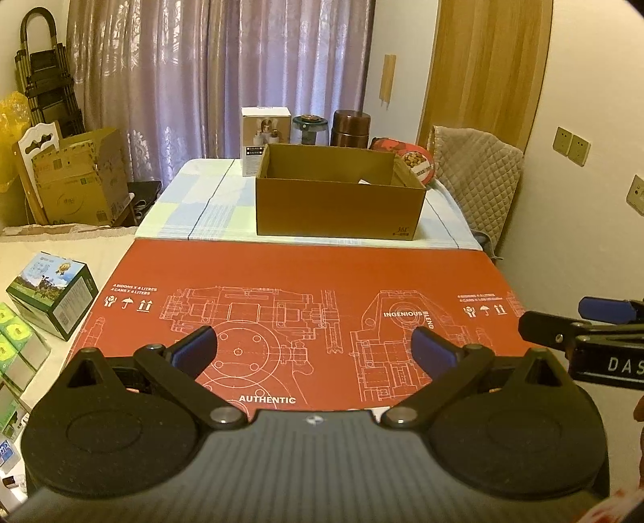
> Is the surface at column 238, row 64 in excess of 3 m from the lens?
Nope.
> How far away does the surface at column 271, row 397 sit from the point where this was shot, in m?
0.333 m.
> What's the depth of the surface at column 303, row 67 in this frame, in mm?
1394 mm.
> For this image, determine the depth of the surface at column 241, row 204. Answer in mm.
694 mm.
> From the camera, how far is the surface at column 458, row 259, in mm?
592 mm.
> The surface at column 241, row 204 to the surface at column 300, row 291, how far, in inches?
12.3 in.
